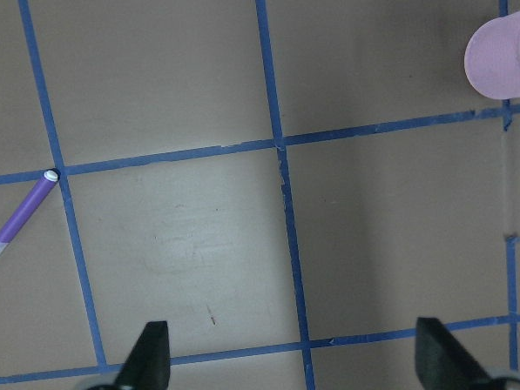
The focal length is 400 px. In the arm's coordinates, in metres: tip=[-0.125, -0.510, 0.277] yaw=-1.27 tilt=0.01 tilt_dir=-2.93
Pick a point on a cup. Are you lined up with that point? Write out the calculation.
Cup: pixel (504, 56)
Going straight down, the gripper lands at: (272, 202)
Offset right in the image ≈ 0.200 m
Offset up in the image ≈ 0.138 m
Image right, in the arm's axes = (cos(yaw), sin(yaw)) = (cos(-1.27), sin(-1.27)) = (0.296, -0.955)
Image up, in the arm's axes = (-sin(yaw), cos(yaw)) = (0.955, 0.296)
Move = offset right × image right + offset up × image up = 0.200 × (0.296, -0.955) + 0.138 × (0.955, 0.296) = (0.191, -0.150) m
New position = tip + move = (-0.125, -0.510) + (0.191, -0.150) = (0.066, -0.660) m
Length of the move = √(0.191² + (-0.150)²) = 0.243 m
Lined up (within 0.02 m)? 0.243 ≥ 0.02, so no
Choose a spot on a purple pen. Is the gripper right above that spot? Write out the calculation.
Purple pen: pixel (21, 219)
Going straight down, the gripper lands at: (272, 202)
Offset right in the image ≈ -0.273 m
Offset up in the image ≈ -0.012 m
Image right, in the arm's axes = (cos(yaw), sin(yaw)) = (cos(-1.27), sin(-1.27)) = (0.296, -0.955)
Image up, in the arm's axes = (-sin(yaw), cos(yaw)) = (0.955, 0.296)
Move = offset right × image right + offset up × image up = -0.273 × (0.296, -0.955) + (-0.012) × (0.955, 0.296) = (-0.092, 0.257) m
New position = tip + move = (-0.125, -0.510) + (-0.092, 0.257) = (-0.217, -0.253) m
Length of the move = √((-0.092)² + 0.257²) = 0.273 m
Lined up (within 0.02 m)? 0.273 ≥ 0.02, so no
